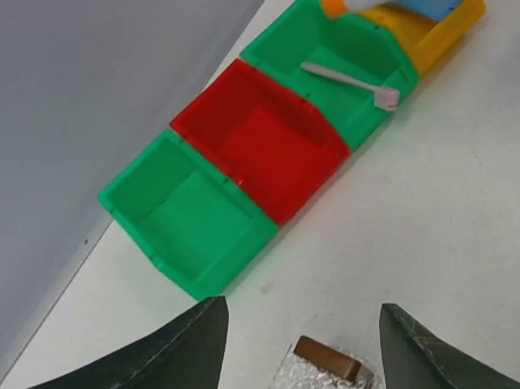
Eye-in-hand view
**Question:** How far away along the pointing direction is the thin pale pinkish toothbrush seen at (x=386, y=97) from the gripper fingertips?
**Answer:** 371 millimeters

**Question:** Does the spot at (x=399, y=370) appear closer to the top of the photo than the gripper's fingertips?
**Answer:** no

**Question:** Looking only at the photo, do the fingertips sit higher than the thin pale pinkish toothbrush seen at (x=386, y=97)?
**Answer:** no

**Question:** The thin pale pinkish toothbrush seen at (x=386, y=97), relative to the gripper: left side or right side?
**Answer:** right

